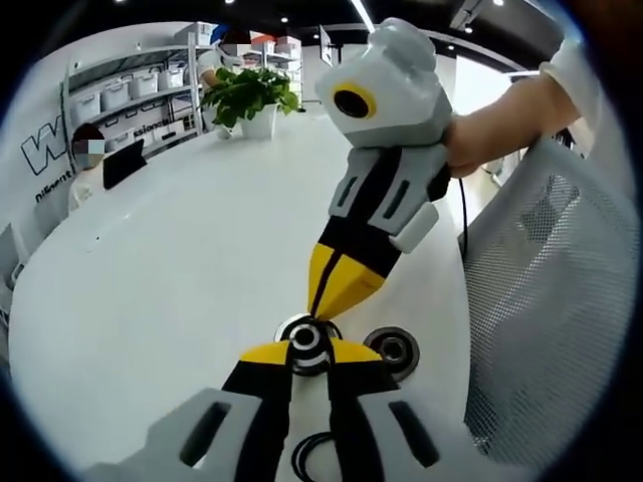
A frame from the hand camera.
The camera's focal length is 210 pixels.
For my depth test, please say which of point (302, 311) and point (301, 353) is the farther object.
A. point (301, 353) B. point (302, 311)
B. point (302, 311)
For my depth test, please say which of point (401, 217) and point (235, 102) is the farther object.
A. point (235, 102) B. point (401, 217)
A. point (235, 102)
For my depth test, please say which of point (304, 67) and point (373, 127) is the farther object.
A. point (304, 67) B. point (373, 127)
A. point (304, 67)
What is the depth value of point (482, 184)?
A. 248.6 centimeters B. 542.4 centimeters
A. 248.6 centimeters
